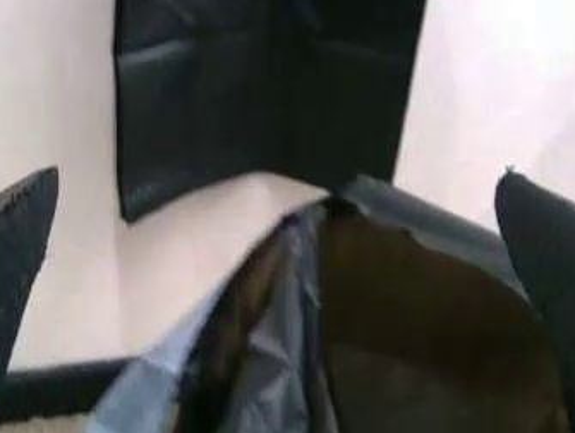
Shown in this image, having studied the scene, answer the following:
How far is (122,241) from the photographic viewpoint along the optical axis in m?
0.56

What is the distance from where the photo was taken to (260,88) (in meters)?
0.53

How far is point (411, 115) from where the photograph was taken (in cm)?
64.7

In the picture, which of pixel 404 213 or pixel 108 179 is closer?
pixel 404 213

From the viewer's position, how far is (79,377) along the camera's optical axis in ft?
1.94

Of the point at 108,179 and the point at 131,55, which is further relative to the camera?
the point at 108,179

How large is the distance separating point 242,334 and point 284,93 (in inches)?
13.48

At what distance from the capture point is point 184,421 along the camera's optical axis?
217 mm

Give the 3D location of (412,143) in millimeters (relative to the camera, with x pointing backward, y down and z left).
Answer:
(-661, -64, -145)

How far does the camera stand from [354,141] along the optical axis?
1.847ft

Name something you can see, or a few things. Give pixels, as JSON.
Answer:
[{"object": "bag", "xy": [371, 428]}]

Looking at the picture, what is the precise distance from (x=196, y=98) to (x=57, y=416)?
1.033 ft

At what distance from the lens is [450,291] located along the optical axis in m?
0.27

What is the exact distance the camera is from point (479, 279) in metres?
0.27

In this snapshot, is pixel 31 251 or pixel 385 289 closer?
pixel 31 251

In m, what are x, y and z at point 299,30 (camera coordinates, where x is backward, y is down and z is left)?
(-0.526, -0.133, -0.012)

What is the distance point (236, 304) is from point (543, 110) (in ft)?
2.00

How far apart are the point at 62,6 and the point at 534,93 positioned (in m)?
0.56
